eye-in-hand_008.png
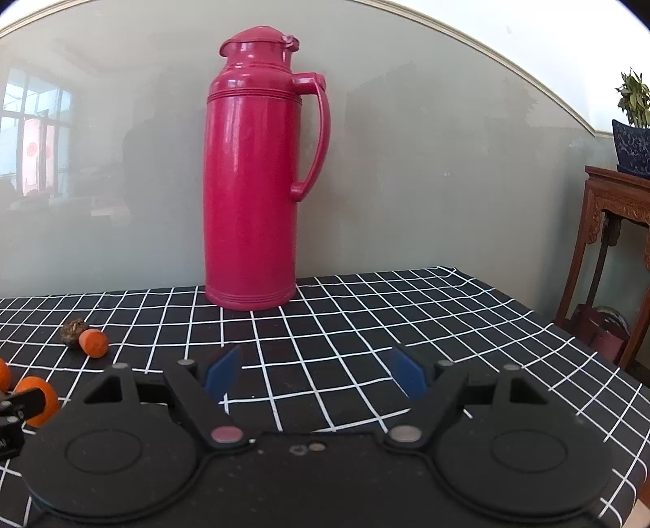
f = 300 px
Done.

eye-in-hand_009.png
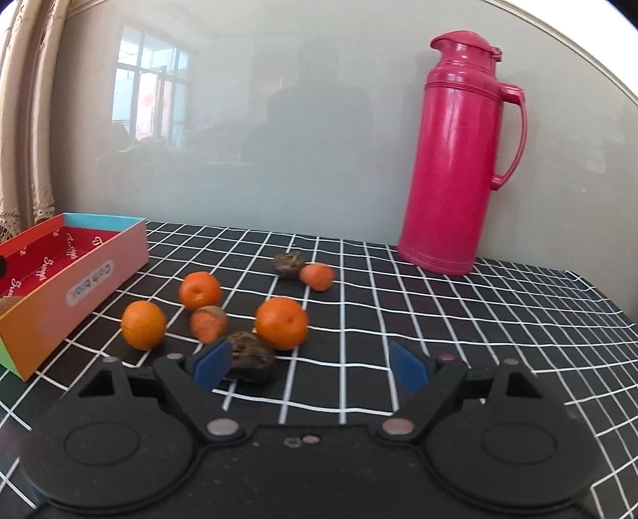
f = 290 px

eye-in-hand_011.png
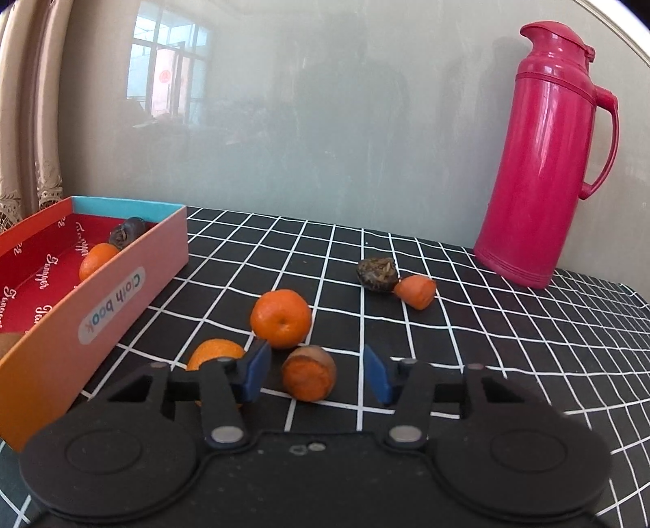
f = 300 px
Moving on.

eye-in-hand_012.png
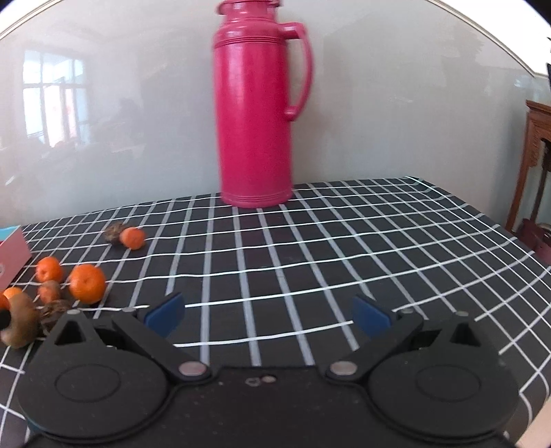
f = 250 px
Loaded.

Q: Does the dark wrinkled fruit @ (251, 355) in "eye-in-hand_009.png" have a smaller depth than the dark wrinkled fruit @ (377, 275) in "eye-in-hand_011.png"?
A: Yep
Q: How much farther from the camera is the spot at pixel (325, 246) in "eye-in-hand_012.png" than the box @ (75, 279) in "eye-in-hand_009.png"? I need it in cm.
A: 11cm
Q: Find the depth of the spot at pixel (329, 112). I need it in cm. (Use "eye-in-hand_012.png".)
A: Approximately 50cm
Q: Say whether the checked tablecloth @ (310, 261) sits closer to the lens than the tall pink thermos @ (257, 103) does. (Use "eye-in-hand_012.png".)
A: Yep
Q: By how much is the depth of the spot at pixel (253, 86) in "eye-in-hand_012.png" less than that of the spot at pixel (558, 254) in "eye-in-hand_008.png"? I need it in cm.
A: 47cm
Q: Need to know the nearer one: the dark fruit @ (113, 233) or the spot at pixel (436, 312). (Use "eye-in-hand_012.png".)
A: The spot at pixel (436, 312)
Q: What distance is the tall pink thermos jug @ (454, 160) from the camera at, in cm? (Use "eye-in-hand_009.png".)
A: Approximately 37cm
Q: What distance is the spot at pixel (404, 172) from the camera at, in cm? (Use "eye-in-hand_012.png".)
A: Approximately 59cm
